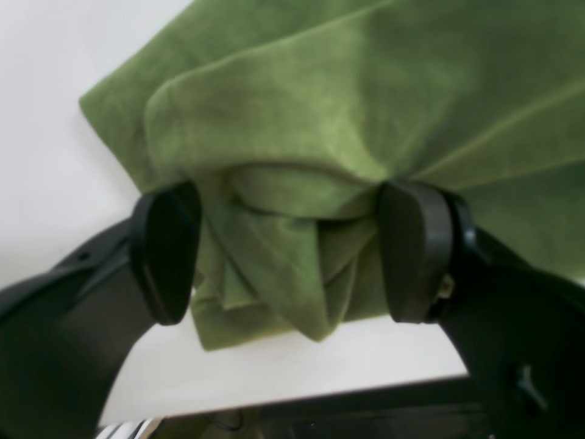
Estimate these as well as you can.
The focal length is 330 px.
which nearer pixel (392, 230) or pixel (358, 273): Pixel (392, 230)
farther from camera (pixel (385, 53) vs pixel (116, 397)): Pixel (116, 397)
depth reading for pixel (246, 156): 101 millimeters
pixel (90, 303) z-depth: 69 millimeters
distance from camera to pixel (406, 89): 95 millimeters
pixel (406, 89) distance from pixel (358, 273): 60 millimeters
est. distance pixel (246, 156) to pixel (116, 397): 173 millimeters
